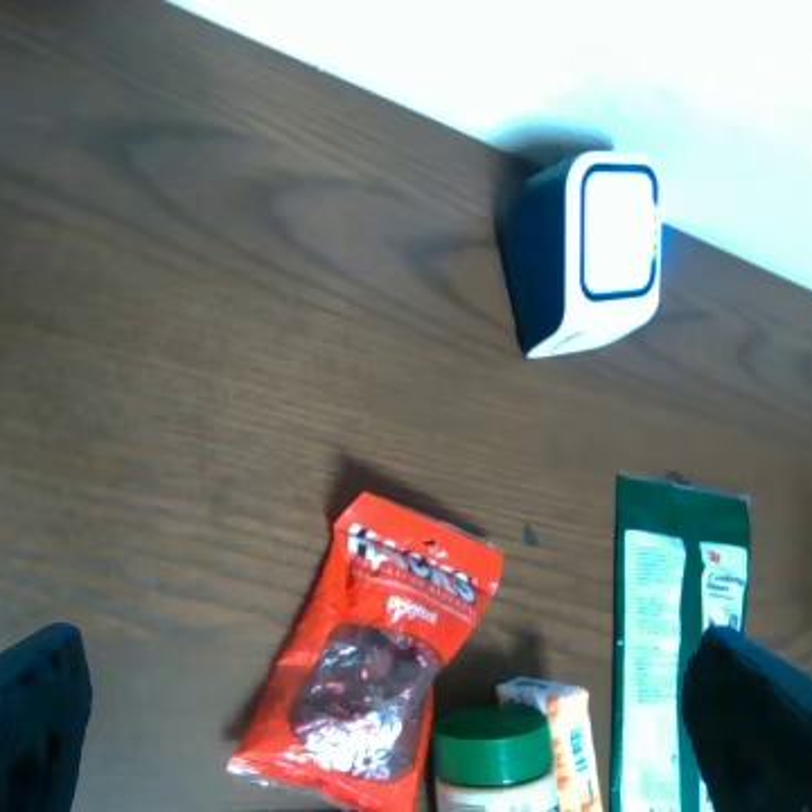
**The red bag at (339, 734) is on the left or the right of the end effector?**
Left

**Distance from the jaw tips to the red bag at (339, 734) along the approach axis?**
7.5 in

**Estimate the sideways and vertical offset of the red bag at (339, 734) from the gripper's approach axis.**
Left 0.8 in, then down 9.5 in

